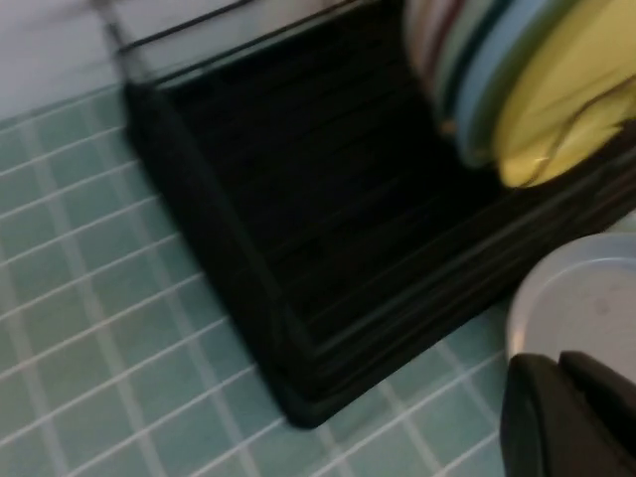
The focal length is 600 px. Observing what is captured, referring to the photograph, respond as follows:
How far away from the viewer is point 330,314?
1.444 feet

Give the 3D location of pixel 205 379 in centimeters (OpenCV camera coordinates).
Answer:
(-7.9, 9.3, 41.7)

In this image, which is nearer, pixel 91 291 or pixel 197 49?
pixel 91 291

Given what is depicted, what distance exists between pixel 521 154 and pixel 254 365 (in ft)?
0.768

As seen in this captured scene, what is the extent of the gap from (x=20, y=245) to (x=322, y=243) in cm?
23.5

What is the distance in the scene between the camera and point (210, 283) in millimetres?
452

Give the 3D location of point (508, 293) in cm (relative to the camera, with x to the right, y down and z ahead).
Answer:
(14.1, 3.7, 45.7)

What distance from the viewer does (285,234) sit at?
1.562ft

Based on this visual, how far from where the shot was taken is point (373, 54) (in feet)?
1.962

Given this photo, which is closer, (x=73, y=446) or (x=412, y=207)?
(x=73, y=446)

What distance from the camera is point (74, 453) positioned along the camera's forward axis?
38.7 centimetres

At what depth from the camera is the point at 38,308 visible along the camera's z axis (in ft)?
1.457

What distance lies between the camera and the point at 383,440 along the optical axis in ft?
1.299

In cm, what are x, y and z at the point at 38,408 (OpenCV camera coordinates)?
(-18.6, 10.9, 40.3)

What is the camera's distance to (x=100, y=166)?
520 millimetres

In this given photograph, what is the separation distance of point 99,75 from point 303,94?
0.187 metres

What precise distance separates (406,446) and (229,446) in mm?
115

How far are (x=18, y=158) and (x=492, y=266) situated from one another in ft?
1.319

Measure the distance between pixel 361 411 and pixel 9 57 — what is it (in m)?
0.403

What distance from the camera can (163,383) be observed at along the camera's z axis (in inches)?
16.32

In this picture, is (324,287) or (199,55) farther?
(199,55)
